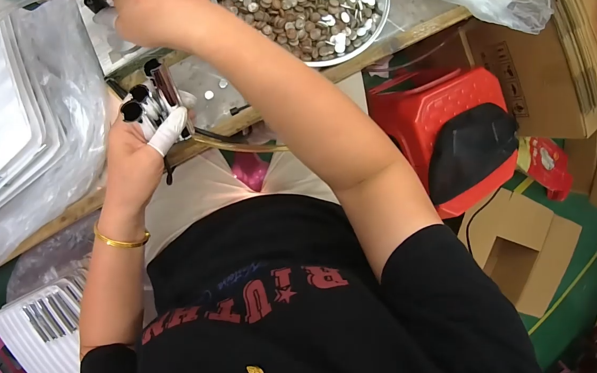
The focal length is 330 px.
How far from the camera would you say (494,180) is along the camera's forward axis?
677 mm

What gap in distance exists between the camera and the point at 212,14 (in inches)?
8.21

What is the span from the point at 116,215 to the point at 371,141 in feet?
0.80

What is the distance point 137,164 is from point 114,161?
2.5 centimetres

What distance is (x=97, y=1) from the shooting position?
0.22 metres

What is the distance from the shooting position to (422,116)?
0.63 meters

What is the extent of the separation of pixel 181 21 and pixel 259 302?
0.776 ft

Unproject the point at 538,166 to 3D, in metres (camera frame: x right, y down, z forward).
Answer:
(1.034, -0.049, 1.130)

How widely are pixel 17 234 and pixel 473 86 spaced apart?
874 millimetres

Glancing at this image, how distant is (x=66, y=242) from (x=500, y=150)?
3.292ft

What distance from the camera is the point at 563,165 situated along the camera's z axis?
46.07 inches

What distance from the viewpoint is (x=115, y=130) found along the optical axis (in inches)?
10.05

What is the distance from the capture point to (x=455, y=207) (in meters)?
0.67

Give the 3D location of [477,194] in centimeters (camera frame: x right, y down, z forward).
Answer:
(41.4, 2.8, 67.6)

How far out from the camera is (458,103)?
2.098 ft

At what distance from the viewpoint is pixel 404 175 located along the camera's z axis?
11.33 inches

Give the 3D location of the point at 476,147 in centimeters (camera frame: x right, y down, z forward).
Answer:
(36.0, -6.7, 58.8)
